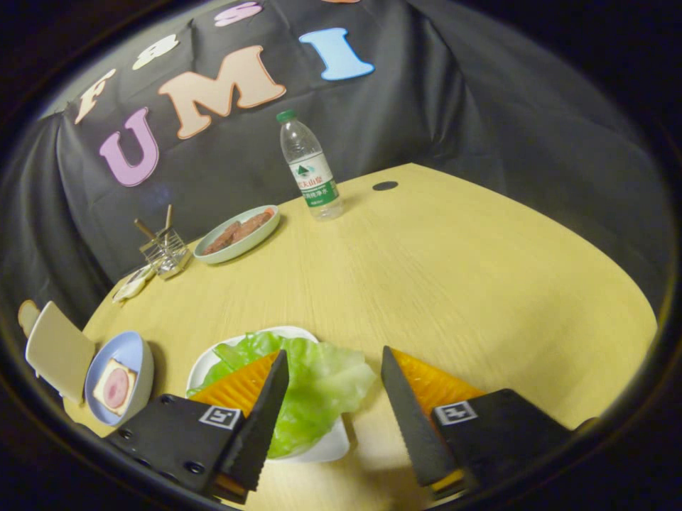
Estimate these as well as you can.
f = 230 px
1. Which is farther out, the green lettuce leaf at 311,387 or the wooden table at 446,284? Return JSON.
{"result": "wooden table"}
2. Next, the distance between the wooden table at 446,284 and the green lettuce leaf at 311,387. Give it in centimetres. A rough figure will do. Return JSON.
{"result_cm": 16}
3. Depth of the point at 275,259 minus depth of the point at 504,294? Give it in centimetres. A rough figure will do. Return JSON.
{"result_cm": 18}
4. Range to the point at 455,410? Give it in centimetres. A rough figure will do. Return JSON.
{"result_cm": 6}
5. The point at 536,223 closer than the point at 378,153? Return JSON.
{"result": true}
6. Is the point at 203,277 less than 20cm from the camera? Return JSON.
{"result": false}
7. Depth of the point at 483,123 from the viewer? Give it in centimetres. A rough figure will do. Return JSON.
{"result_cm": 57}
